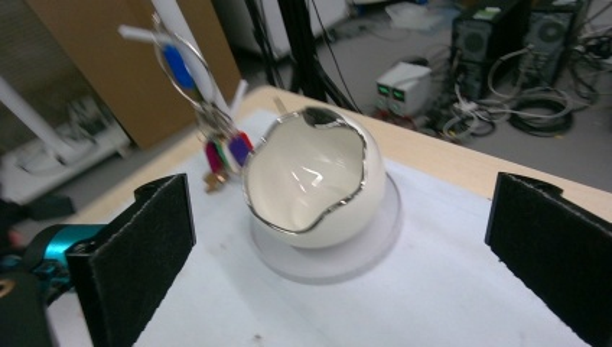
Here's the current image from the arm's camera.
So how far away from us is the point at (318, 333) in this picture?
26.6 cm
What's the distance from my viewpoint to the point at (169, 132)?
180.6 cm
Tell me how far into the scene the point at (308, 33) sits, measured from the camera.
128.0 cm
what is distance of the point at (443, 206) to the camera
32.4 cm
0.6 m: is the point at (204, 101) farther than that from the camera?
no
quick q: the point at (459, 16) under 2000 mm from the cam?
yes
